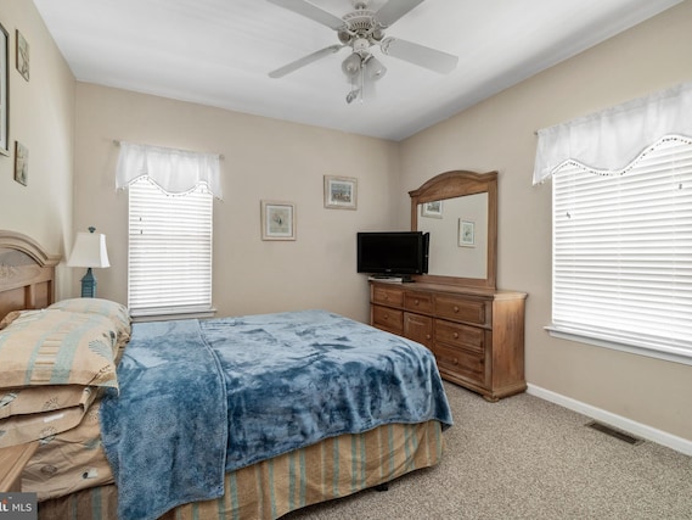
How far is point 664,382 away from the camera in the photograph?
227 centimetres

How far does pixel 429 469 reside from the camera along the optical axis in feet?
6.55

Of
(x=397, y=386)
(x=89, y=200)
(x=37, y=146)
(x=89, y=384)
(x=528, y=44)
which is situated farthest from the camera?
(x=89, y=200)

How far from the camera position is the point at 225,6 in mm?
2182

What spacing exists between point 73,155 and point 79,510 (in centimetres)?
304

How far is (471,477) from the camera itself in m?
1.92

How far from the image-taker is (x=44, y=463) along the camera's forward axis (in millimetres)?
1130

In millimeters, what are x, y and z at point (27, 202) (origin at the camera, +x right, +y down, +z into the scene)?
(-1952, -349, 2041)

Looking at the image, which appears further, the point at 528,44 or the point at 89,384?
the point at 528,44

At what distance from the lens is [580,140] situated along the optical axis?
2.66 m

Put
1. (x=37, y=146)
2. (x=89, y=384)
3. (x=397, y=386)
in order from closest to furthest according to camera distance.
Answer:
(x=89, y=384)
(x=397, y=386)
(x=37, y=146)

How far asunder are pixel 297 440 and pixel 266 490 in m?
0.25

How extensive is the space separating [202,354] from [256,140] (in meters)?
2.80

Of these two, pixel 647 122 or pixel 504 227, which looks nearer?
pixel 647 122

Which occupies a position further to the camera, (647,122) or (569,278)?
(569,278)

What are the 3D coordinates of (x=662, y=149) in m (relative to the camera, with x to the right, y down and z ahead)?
(2.10, -0.74, 2.28)

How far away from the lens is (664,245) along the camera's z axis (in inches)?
89.0

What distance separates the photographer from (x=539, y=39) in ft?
8.38

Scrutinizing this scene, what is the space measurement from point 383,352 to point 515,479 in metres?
1.02

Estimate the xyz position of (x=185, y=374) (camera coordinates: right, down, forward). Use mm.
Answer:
(-721, 513, 1504)

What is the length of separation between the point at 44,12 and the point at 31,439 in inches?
107

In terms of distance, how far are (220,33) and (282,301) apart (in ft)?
8.71

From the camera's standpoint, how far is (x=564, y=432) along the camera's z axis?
2.41 meters
